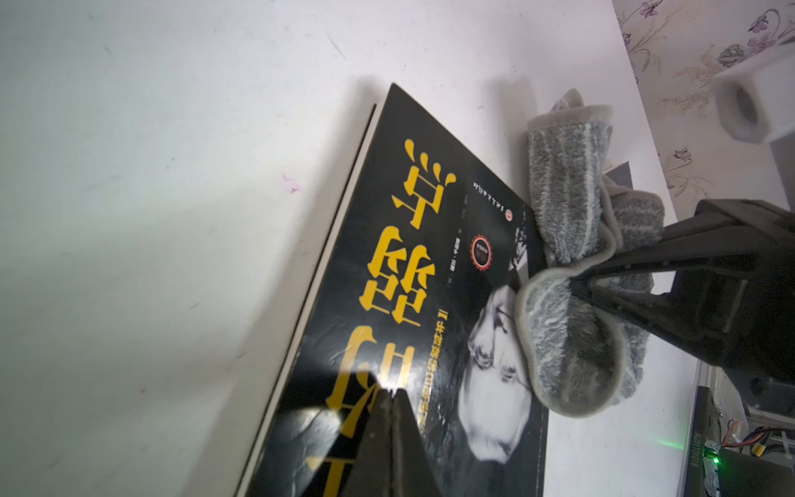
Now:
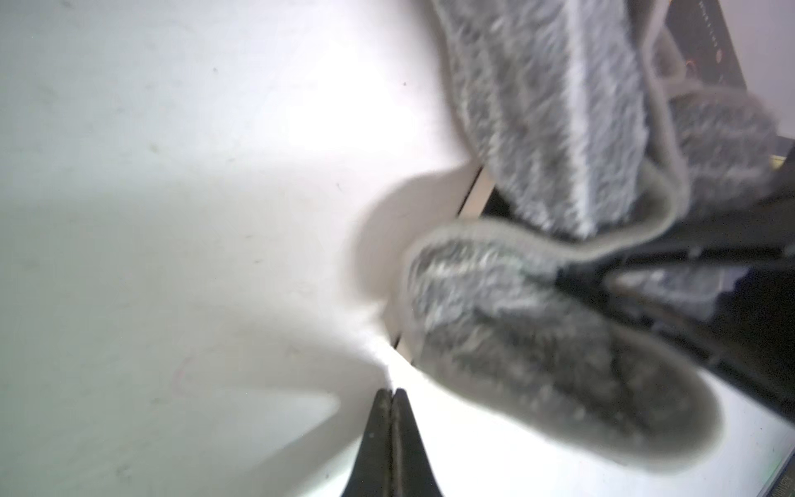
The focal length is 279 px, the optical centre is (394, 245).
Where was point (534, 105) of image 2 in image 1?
moved
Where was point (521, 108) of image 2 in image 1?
moved
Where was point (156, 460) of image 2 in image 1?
out of view
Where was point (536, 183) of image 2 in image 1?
moved
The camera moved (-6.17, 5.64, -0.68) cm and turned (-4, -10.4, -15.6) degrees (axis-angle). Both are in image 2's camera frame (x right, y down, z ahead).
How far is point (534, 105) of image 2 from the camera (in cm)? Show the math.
Same point in image 1: it moved, so can't triangulate
Depth ≈ 6.5 cm
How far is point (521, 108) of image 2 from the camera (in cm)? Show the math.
Same point in image 1: it moved, so can't triangulate
Depth ≈ 6.8 cm
